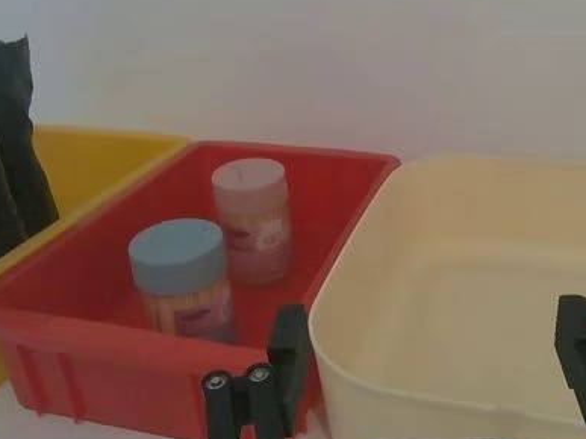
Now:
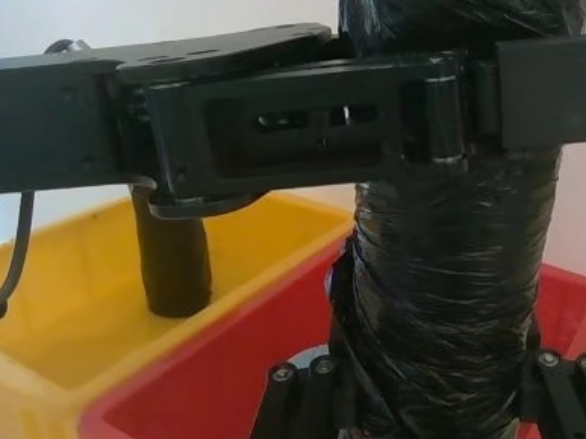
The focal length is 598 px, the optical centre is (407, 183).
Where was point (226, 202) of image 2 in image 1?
moved
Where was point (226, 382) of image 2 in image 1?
[87, 279]
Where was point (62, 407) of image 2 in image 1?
out of view
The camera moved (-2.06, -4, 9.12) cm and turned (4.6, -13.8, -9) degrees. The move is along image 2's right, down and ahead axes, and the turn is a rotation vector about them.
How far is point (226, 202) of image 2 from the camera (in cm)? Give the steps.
In image 1: it moved, so can't triangulate
Estimated depth ≈ 9.8 cm
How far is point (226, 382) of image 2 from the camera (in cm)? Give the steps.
In image 1: (87, 279)
Lens distortion: small
With the camera's turn undone = (87, 279) rotated by (-4.6, 13.8, 9) degrees = (238, 281)
Disparity in y = 281 - 382 = -101 px
Pixels from centre = 281 - 183 = 98 px
Depth = (focal length * move down - pixels from centre * move ahead) / disparity = (598 * (-4) - 98 * 9.12) / (-101) = (-2392 - 893.76) / (-101) = -3285.76 / (-101) = 32.5 cm
